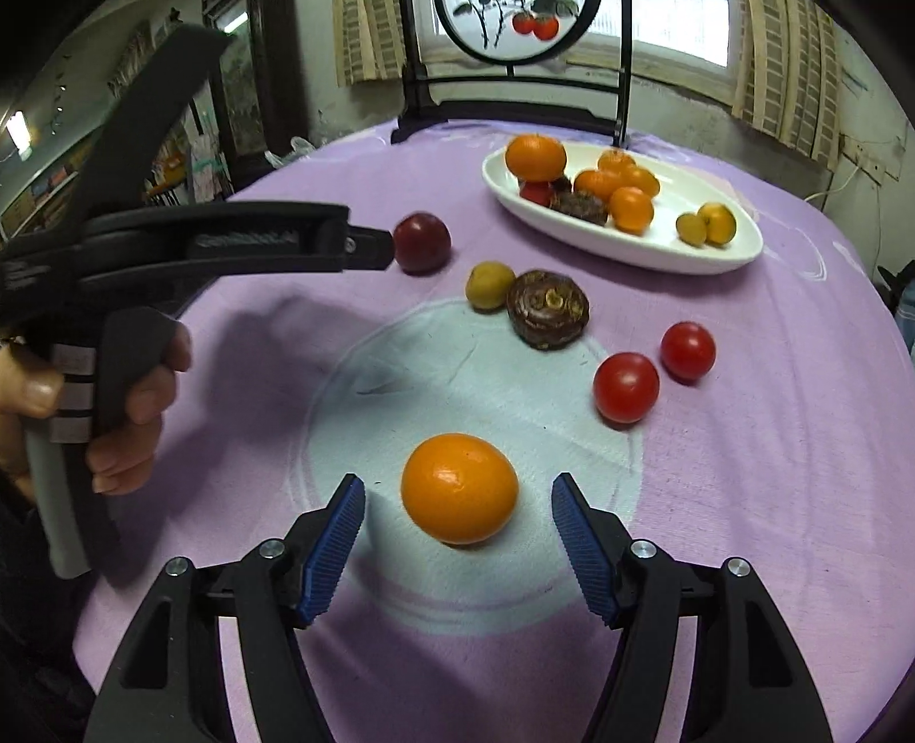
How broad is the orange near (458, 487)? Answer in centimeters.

3.8

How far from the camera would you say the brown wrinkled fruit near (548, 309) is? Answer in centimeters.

16.4

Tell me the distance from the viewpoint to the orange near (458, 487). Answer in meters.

0.102

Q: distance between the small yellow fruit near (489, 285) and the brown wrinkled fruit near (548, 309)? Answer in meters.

0.035

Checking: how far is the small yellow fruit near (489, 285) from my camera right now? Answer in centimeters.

17.8

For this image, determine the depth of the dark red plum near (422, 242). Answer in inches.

7.9

